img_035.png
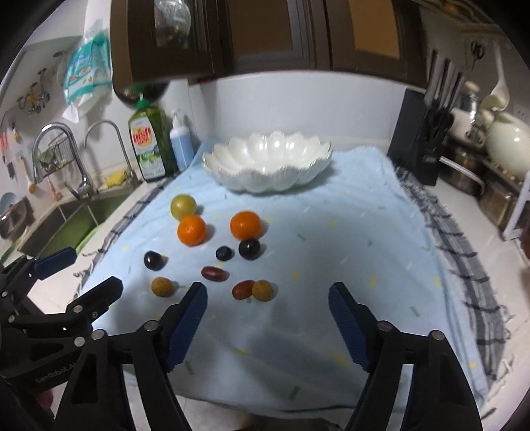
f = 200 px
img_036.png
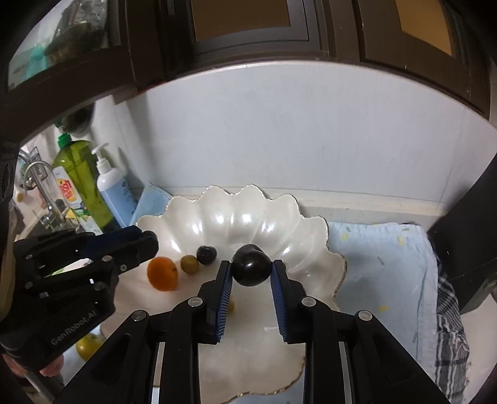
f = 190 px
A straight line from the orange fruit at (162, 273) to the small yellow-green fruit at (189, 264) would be 0.04 m long.
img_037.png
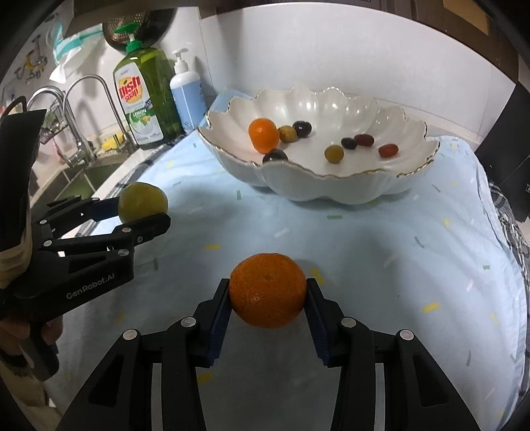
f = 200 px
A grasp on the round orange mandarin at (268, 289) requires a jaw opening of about 0.04 m.
